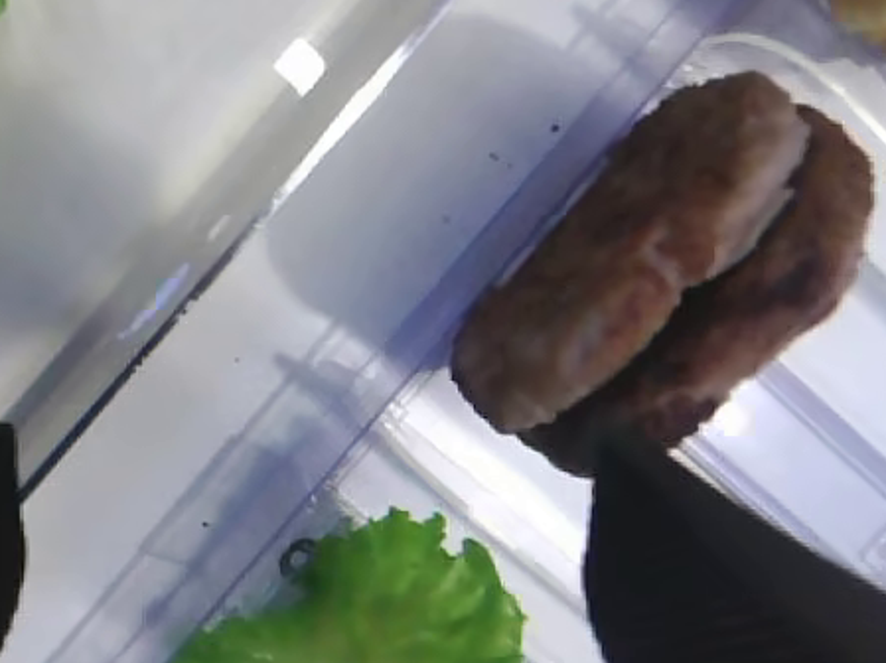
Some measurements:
Q: Are you pointing at the meat patties at [664, 287] closely enough that the miss is under 40mm? Answer yes or no.
A: No
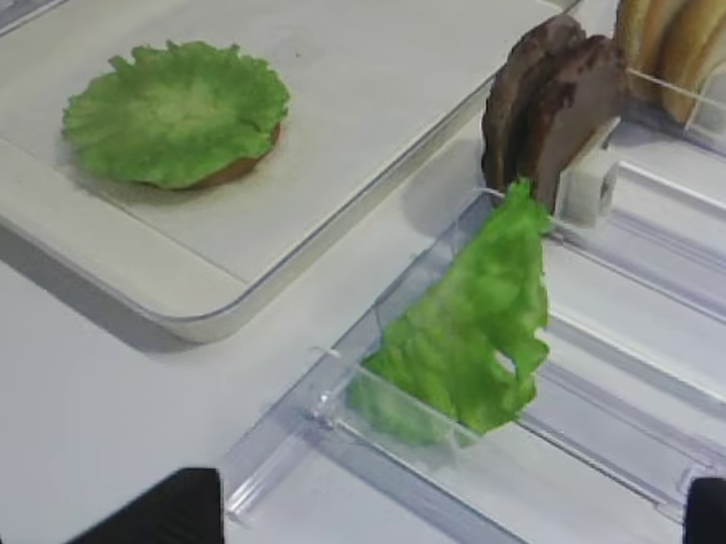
Q: Are you pointing at the meat patties at [554, 105] closely enough that the miss is under 20mm? Answer yes or no.
A: No
